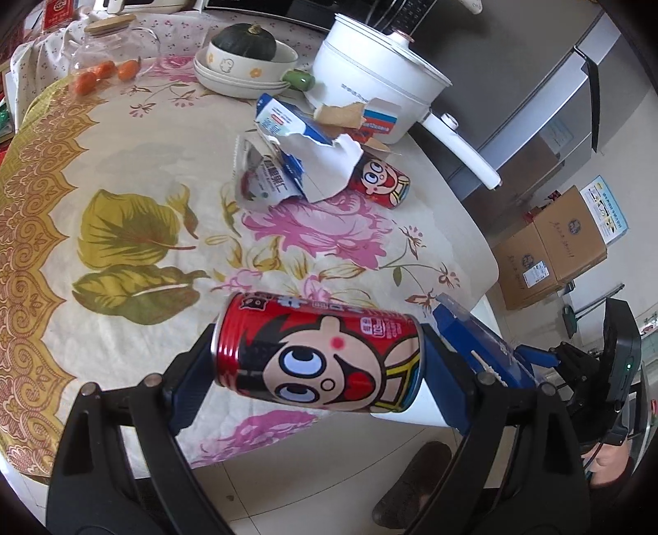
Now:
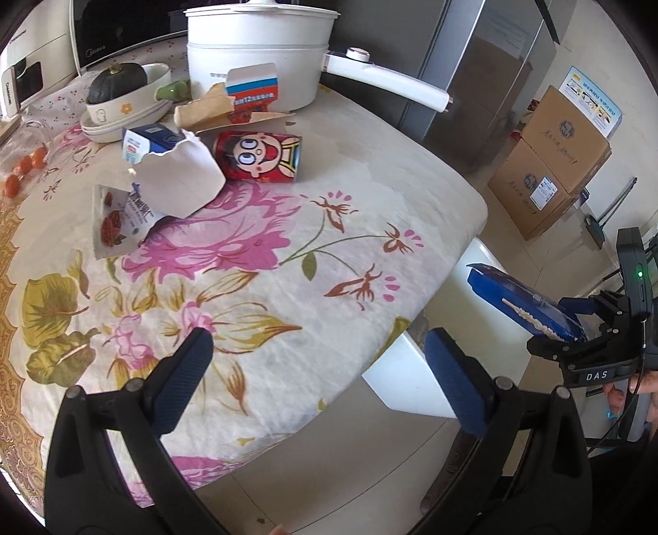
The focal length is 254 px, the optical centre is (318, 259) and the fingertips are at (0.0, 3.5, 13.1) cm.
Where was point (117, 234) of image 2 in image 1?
[247, 190]
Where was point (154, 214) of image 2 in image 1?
[289, 188]
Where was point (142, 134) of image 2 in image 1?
[293, 113]
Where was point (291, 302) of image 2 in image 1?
[386, 298]
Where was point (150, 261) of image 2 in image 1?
[274, 228]
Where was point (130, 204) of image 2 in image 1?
[262, 168]
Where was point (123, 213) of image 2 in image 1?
[254, 173]
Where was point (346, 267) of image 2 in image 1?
[418, 285]
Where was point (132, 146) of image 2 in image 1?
[278, 117]
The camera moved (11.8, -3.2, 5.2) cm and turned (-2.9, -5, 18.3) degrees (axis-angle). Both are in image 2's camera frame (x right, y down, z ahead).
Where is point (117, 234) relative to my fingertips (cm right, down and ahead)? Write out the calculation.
In image 1: (247, 190)
Lens distortion: too large to triangulate
Depth ≈ 17.5 cm
Right of the camera ≈ -18.2 cm
Down from the camera ≈ -2.2 cm
Offset = (right, down, depth) − fingertips = (-18.2, -2.2, 17.5) − (0.0, 3.5, 13.1) = (-18.2, -5.7, 4.4) cm
Between the fingers? no
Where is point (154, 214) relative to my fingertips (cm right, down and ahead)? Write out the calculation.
In image 1: (289, 188)
Lens distortion: too large to triangulate
Depth ≈ 19.3 cm
Right of the camera ≈ -14.8 cm
Down from the camera ≈ -4.1 cm
Offset = (right, down, depth) − fingertips = (-14.8, -4.1, 19.3) − (0.0, 3.5, 13.1) = (-14.8, -7.6, 6.2) cm
Between the fingers? no
